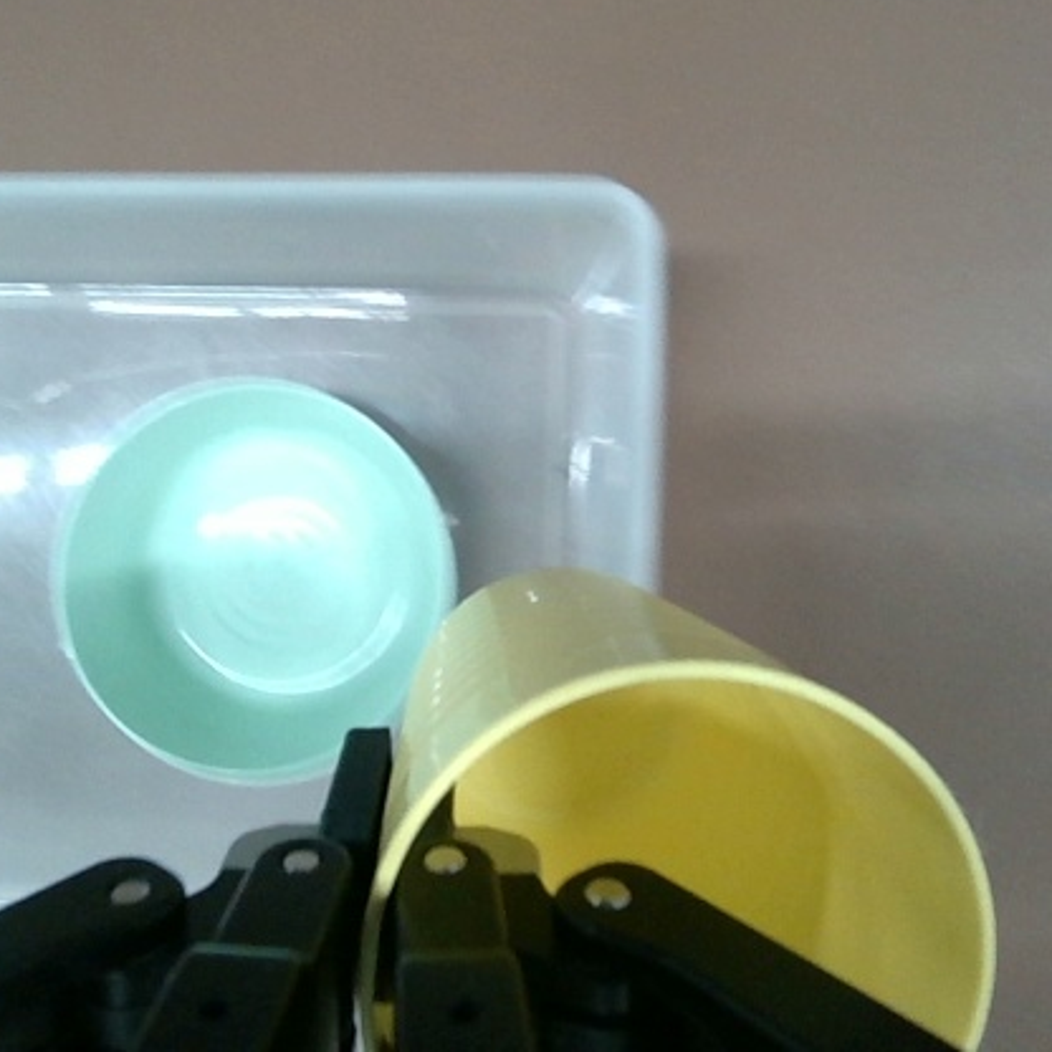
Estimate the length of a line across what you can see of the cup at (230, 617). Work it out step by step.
True size ~ 12.7 cm
Endpoints: (162, 758), (336, 401)
Apparent size = sqrt((336 - 162)**2 + (758 - 401)**2) = 397 px
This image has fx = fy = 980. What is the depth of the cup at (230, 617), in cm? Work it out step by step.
Distance = focal length * true size / apparent size = 980 * 12.7 / 397 = 31.4 cm
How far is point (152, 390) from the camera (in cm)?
34.0
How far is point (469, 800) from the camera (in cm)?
19.3
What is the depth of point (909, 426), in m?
0.334
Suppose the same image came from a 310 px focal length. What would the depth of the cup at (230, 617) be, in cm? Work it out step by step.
Distance = focal length * true size / apparent size = 310 * 12.7 / 397 = 9.9 cm
